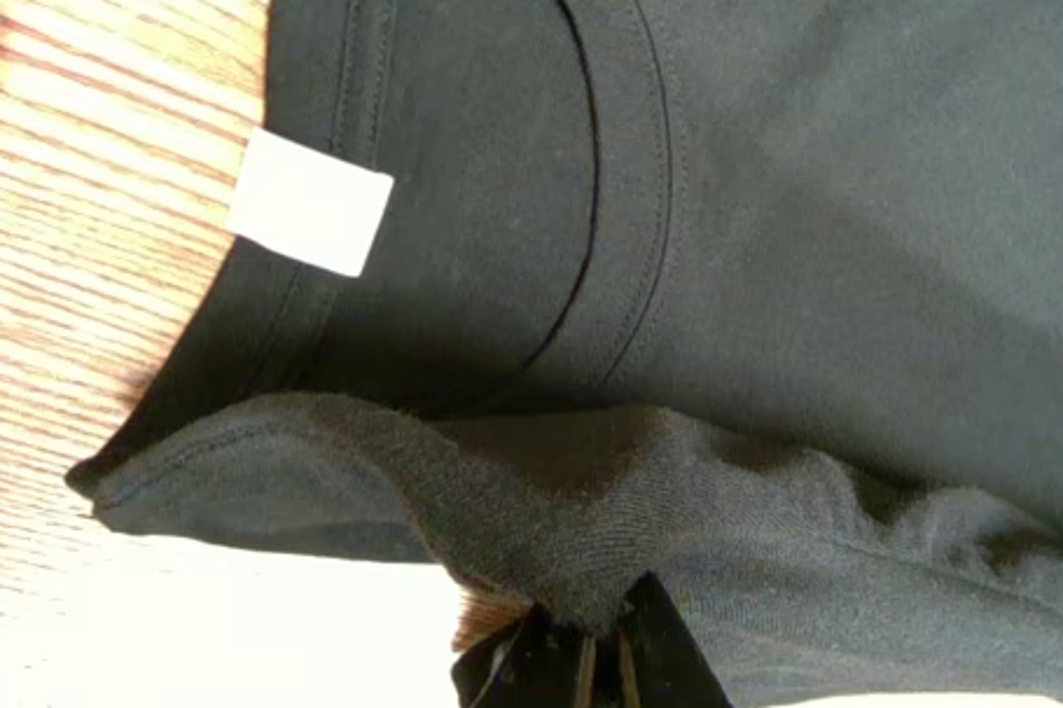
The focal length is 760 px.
Any idea how wide the white label near x=309, y=197 is?
[A] 0.034 m
[B] 0.022 m
Answer: [A] 0.034 m
Tell me how far into the scene the black cloth near x=874, y=174 sits, measured from the camera.
[A] 0.223 m
[B] 0.462 m
Answer: [A] 0.223 m
How much distance lies between the white label near x=309, y=197 and the black cloth near x=874, y=174, point to point?
[A] 0.429 m
[B] 0.259 m
[C] 0.157 m
[D] 0.095 m
Answer: [C] 0.157 m
